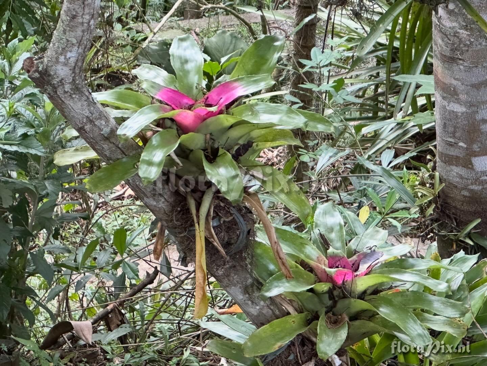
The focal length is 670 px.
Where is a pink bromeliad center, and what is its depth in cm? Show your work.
Location: (201, 106)
Edges: (174, 109), (248, 91)
Apparent size = √((248 - 174)² + (109 - 91)²) = 76 px
Physical size ≈ 18.0 cm
Distance from the camera = focal length · physical size / apparent size = 670 · 18.0 / 76 = 158.7 cm
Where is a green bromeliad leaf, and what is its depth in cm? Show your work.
Location: (399, 278)
Edges: (357, 278), (449, 286)
Apparent size = √((449 - 357)² + (286 - 278)²) = 92 px
Physical size ≈ 23.3 cm
Distance from the camera = focal length · physical size / apparent size = 670 · 23.3 / 92 = 169.7 cm
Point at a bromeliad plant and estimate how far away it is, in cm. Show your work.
Location: (209, 131)
Edges: (183, 37), (288, 275)
Apparent size = √((288 - 183)² + (275 - 37)²) = 260 px
Physical size ≈ 61.8 cm
Distance from the camera = focal length · physical size / apparent size = 670 · 61.8 / 260 = 159.3 cm
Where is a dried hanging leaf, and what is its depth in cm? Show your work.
Location: (200, 254)
Edges: (200, 318), (204, 193)
Apparent size = √((204 - 200)² + (318 - 193)²) = 125 px
Physical size ≈ 28.6 cm
Distance from the camera = focal length · physical size / apparent size = 670 · 28.6 / 125 = 153.3 cm
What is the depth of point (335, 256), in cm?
178.2
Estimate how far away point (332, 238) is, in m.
1.880
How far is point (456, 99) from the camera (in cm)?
227.8
